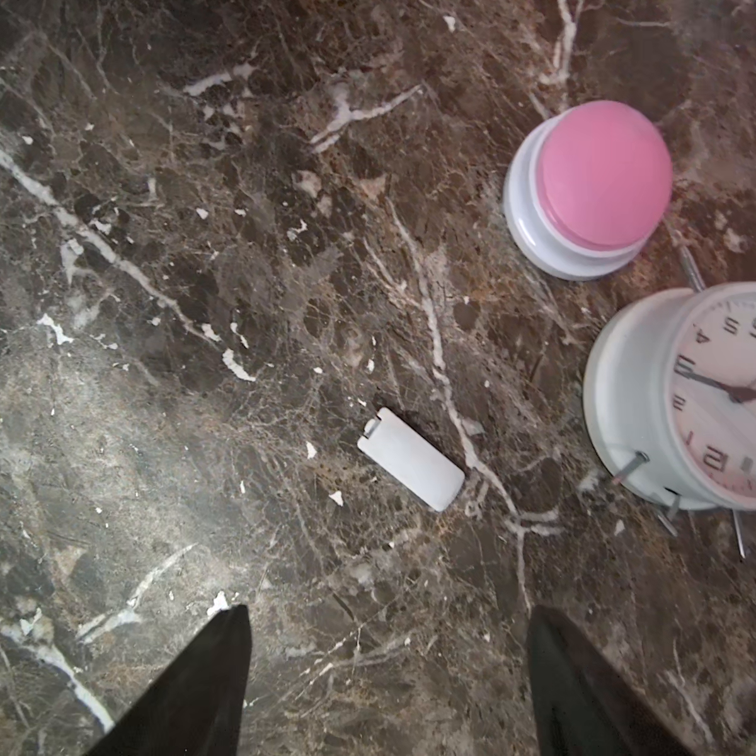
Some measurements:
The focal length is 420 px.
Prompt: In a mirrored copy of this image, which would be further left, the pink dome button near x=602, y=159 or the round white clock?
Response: The round white clock.

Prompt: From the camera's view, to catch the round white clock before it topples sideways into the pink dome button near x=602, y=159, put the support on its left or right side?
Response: Left.

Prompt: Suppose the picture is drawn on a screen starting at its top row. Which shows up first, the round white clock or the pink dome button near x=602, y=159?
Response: The pink dome button.

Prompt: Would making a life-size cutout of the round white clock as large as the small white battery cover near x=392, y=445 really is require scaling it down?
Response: Yes.

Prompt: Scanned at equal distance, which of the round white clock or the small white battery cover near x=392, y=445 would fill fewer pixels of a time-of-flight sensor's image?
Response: The small white battery cover.

